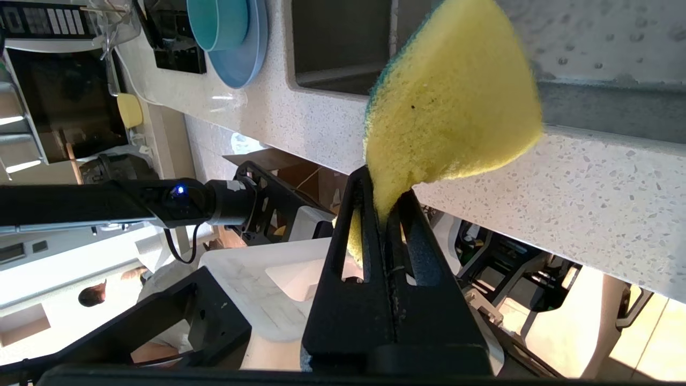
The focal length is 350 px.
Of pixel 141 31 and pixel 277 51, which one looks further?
pixel 141 31

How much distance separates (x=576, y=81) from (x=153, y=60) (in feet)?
3.332

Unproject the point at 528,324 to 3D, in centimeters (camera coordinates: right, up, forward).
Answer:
(57.8, -40.8, 107.4)

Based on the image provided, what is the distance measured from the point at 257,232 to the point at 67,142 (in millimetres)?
1044

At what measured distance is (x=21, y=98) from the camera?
1139mm

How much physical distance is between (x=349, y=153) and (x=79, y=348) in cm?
33.6

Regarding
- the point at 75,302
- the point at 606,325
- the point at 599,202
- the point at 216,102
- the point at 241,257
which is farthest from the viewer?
the point at 75,302

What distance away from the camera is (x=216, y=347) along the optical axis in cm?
27.3

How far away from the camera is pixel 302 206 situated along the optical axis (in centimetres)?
61.4

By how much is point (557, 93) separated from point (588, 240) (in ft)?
0.676

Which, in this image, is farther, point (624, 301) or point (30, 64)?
point (30, 64)

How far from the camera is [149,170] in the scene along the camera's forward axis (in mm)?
1346

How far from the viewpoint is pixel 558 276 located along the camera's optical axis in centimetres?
100.6

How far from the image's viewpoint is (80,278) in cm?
320.8

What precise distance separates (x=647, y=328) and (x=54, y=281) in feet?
13.327

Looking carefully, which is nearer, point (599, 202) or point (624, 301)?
point (599, 202)

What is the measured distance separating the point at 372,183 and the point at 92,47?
137.6cm

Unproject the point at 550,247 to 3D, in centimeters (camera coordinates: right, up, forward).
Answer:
(18.0, -4.7, 30.0)

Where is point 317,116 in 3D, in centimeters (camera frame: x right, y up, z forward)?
(-3.6, 10.8, 49.4)

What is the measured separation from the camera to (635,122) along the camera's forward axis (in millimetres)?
280

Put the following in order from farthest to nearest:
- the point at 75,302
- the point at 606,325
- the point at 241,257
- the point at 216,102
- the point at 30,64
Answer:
1. the point at 75,302
2. the point at 30,64
3. the point at 606,325
4. the point at 216,102
5. the point at 241,257

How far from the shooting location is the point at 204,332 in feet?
0.979

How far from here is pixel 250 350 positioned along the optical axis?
28.2 centimetres
